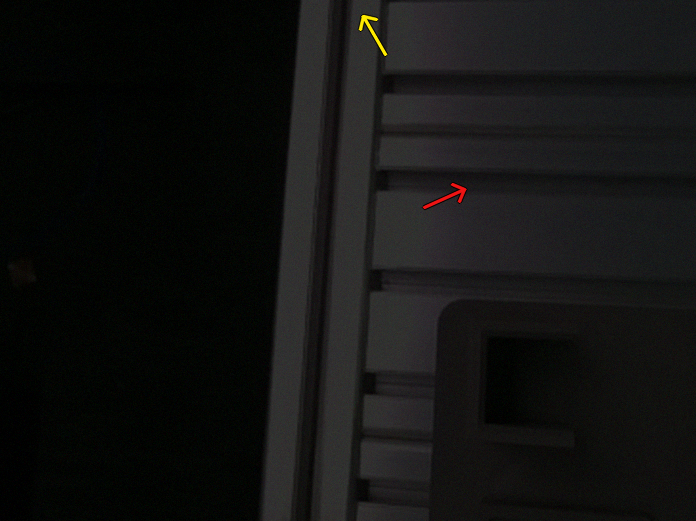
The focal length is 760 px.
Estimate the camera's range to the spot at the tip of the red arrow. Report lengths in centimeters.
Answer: 28.8
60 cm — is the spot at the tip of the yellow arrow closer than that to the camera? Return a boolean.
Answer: True
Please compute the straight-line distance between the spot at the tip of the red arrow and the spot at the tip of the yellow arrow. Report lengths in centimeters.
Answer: 8.0
